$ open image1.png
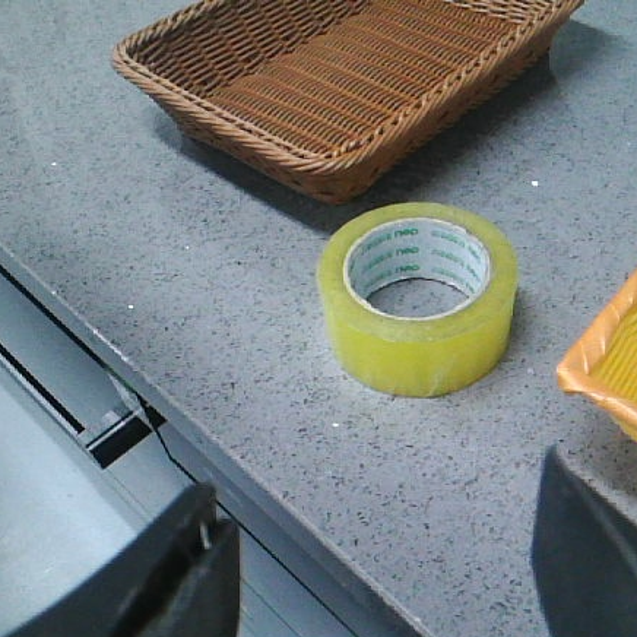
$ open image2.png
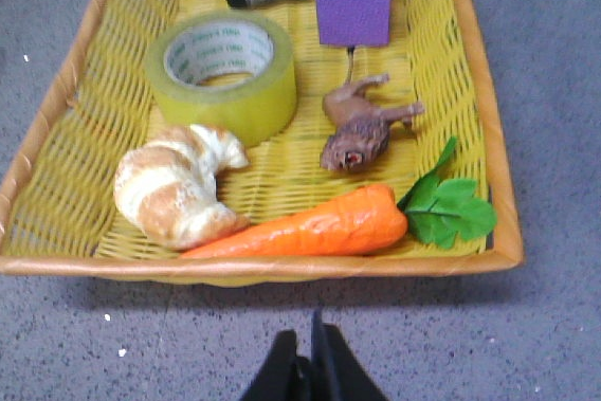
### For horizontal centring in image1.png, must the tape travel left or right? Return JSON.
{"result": "left"}

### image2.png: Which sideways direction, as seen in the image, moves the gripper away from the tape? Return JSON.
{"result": "right"}

